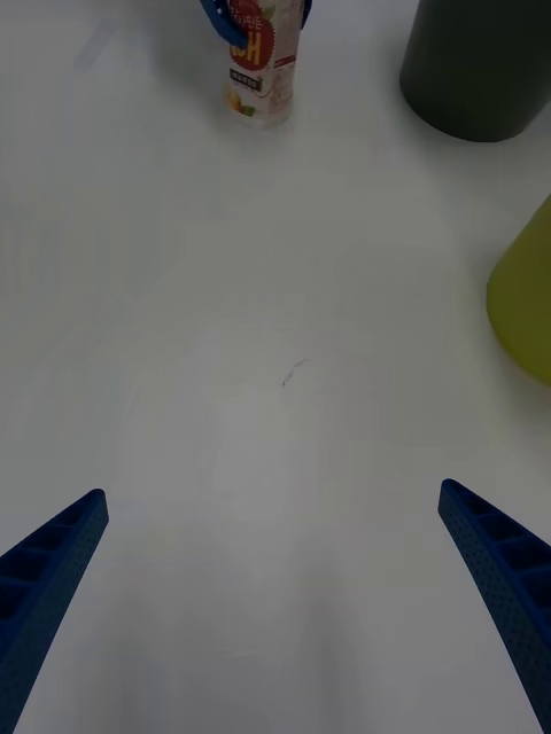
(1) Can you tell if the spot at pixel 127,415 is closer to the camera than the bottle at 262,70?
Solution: yes
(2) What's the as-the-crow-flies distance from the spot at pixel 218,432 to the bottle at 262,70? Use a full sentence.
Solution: The real-world distance between the spot at pixel 218,432 and the bottle at 262,70 is approximately 31 cm.
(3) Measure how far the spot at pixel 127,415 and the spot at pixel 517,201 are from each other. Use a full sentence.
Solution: The spot at pixel 127,415 and the spot at pixel 517,201 are 43 cm apart.
